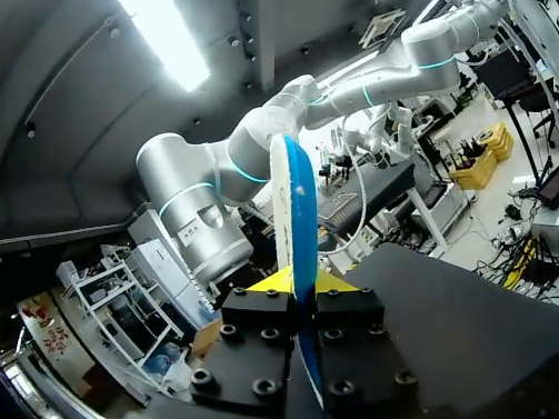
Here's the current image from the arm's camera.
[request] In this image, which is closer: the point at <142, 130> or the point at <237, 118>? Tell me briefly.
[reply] the point at <142, 130>
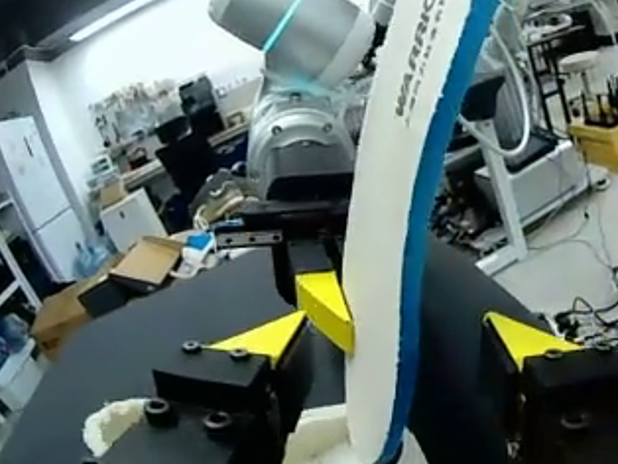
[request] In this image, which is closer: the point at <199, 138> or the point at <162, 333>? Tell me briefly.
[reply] the point at <162, 333>
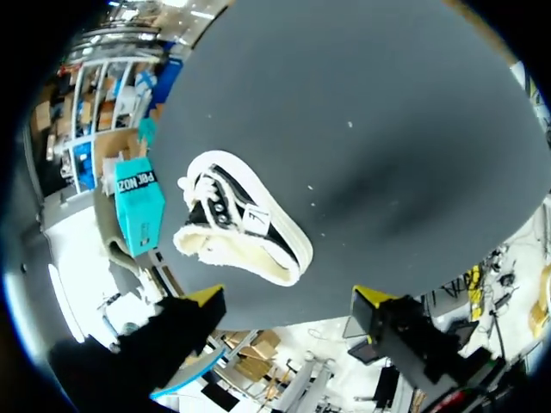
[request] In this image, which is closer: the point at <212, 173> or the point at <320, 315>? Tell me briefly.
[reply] the point at <212, 173>
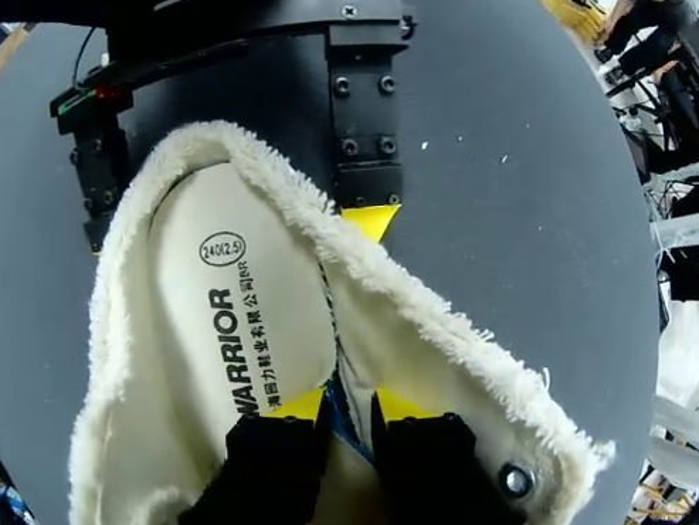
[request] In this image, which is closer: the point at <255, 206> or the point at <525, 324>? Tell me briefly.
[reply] the point at <255, 206>
